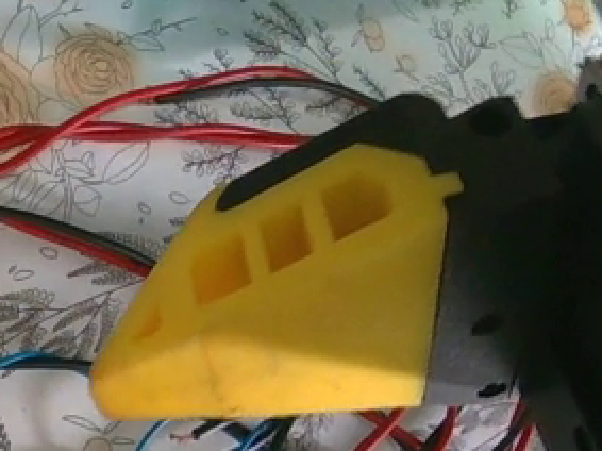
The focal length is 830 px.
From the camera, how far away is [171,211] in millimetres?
259

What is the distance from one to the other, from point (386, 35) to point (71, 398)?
0.188m

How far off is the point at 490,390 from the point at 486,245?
0.049 m

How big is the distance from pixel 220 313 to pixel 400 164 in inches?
1.39

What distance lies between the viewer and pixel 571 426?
0.479ft

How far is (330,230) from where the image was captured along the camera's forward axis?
0.430ft

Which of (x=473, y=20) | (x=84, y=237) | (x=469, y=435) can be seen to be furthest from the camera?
(x=473, y=20)

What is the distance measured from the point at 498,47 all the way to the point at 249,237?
26.4cm

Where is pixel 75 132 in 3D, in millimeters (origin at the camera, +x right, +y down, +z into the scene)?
(-68, -28, 242)

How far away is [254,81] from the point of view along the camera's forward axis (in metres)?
0.287

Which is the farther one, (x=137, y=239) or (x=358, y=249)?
(x=137, y=239)

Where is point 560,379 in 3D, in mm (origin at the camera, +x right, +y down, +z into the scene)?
(42, 26, 147)

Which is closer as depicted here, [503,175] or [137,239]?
[503,175]

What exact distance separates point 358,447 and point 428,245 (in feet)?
0.508

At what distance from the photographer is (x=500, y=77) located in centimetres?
36.5

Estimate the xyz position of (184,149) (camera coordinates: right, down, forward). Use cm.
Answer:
(-3.8, -2.5, 26.7)

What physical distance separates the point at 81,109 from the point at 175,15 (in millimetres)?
51

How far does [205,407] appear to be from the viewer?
14.2cm

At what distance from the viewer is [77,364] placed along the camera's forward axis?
0.228 m

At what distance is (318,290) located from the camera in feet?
0.411

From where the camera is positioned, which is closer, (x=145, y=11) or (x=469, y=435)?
(x=145, y=11)

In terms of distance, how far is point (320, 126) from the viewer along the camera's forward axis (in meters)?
0.302

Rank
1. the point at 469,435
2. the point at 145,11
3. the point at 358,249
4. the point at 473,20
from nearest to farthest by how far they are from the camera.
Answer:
the point at 358,249, the point at 145,11, the point at 469,435, the point at 473,20
